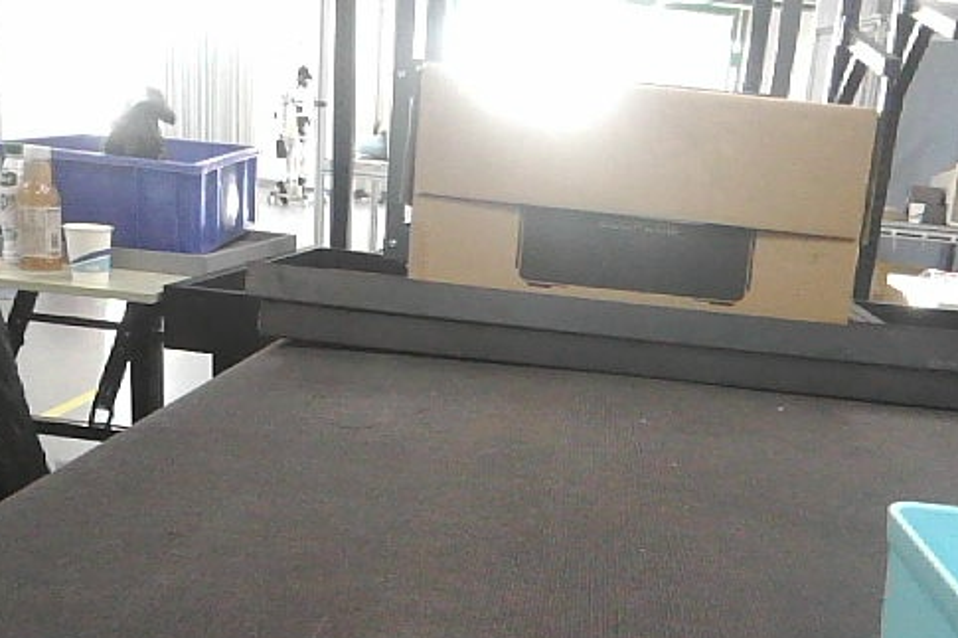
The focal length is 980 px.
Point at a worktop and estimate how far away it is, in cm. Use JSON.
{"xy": [117, 283], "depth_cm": 162.1}
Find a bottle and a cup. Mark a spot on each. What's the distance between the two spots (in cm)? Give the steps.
Bottle: pixel (38, 208), depth ~ 167.8 cm
Cup: pixel (87, 245), depth ~ 169.9 cm
Offset in the image plane ~ 9.4 cm
Depth offset = 169.9 - 167.8 = 2.1 cm
Straight-line distance = sqrt(offset in the image plane**2 + depth offset**2) = sqrt(9.4**2 + 2.1**2) = 9.6 cm
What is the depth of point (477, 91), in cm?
107.7
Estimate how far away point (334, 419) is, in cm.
80.8
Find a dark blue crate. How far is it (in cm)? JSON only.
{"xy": [129, 192], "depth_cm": 178.9}
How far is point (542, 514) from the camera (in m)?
0.640
